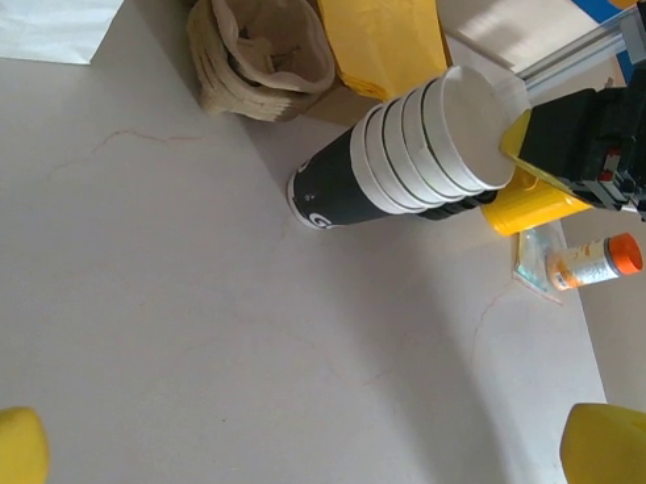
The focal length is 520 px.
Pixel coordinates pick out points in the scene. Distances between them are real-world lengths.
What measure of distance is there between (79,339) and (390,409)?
279 millimetres

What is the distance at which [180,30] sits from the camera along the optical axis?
1.444 feet

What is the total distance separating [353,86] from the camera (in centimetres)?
47.0

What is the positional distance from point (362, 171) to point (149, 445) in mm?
249

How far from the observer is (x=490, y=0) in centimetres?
75.9

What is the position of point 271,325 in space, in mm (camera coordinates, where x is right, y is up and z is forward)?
(-41, -67, 412)

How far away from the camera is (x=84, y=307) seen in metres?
0.321

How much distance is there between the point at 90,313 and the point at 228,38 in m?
0.210

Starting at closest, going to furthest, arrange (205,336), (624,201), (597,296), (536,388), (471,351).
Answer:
(624,201)
(205,336)
(471,351)
(536,388)
(597,296)

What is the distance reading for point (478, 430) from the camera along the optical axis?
0.543 m

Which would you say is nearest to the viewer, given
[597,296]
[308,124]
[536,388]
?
[308,124]

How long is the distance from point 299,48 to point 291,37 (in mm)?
14

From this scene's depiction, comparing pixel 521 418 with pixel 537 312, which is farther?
pixel 537 312

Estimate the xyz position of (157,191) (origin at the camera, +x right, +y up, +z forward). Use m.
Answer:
(-0.124, 0.038, 0.379)

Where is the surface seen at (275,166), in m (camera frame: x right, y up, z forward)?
(-0.043, 0.068, 0.466)

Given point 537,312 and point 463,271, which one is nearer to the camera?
point 463,271

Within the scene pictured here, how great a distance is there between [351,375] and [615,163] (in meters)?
0.262

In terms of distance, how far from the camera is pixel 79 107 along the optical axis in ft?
1.175

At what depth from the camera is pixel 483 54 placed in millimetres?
882

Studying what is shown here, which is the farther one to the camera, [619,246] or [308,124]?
[619,246]

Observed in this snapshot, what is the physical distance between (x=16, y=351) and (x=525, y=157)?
33.8 centimetres

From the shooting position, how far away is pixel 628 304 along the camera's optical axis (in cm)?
79.9

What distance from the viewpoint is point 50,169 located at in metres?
0.332
